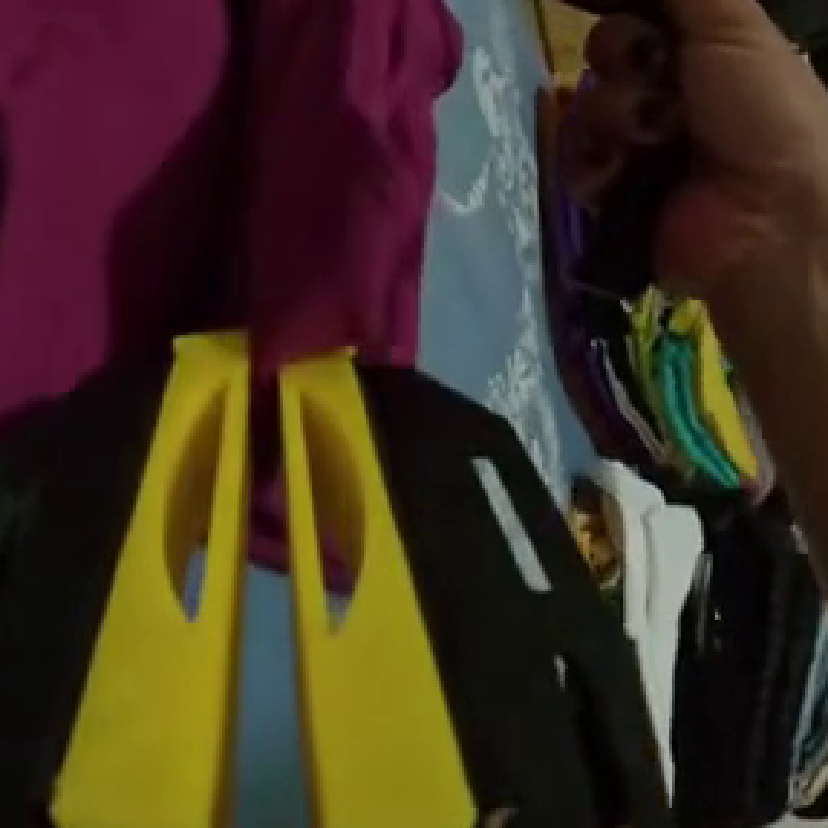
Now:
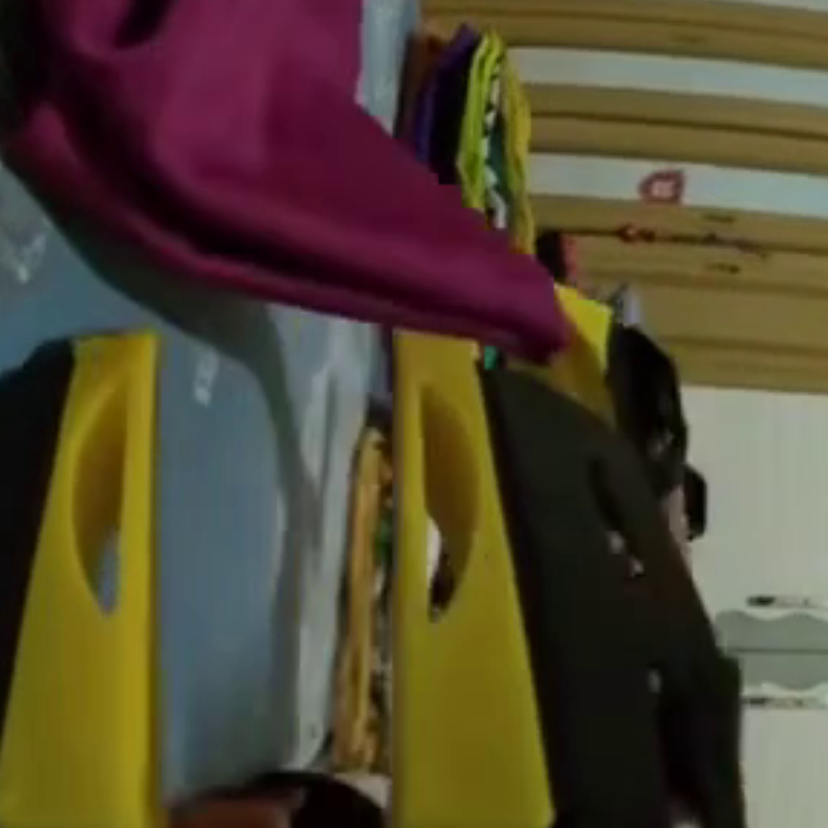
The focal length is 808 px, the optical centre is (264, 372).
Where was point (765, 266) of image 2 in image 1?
out of view
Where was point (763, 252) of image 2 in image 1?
out of view
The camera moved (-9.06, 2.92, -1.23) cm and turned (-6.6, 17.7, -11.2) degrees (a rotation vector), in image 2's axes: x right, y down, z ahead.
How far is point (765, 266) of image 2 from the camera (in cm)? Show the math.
Match in image 1: out of view, so can't triangulate
Depth ≈ 233.0 cm
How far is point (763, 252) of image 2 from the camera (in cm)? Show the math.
Match in image 1: out of view, so can't triangulate
Depth ≈ 235.0 cm
